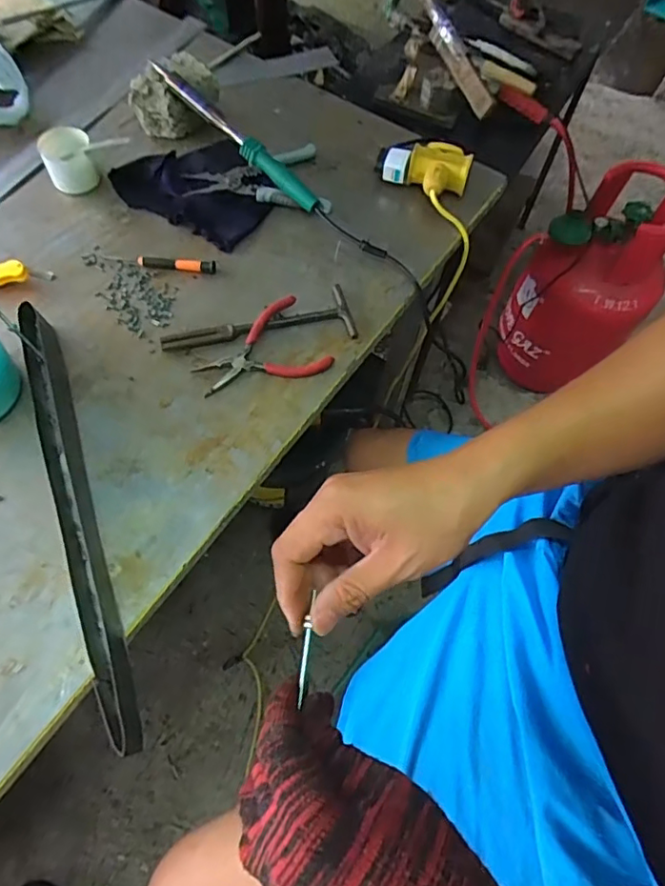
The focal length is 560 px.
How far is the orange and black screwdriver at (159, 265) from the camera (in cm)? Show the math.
Edge pixels: (104, 259), (216, 268)
Actual span across the view ≈ 14.0 cm
Span in the image = √((216 - 104)² + (268 - 259)²) = 112 px
Distance from the camera = focal length × actual span / span in the image = 560 × 14.0 / 112 = 70.0 cm
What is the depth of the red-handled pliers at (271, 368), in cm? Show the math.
Edge pixels: (193, 372), (334, 358)
Actual span across the view ≈ 16.0 cm
Span in the image = √((334 - 193)² + (372 - 358)²) = 142 px
Distance from the camera = focal length × actual span / span in the image = 560 × 16.0 / 142 = 63.1 cm
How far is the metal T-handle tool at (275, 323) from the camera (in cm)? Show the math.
Edge pixels: (160, 339), (356, 326)
Actual span across the view ≈ 23.0 cm
Span in the image = √((356 - 160)² + (339 - 326)²) = 196 px
Distance from the camera = focal length × actual span / span in the image = 560 × 23.0 / 196 = 65.7 cm
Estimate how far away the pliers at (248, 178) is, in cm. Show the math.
Edge pixels: (187, 179), (315, 148)
Actual span across the view ≈ 18.1 cm
Span in the image = √((315 - 187)² + (179 - 148)²) = 132 px
Distance from the camera = focal length × actual span / span in the image = 560 × 18.1 / 132 = 76.8 cm
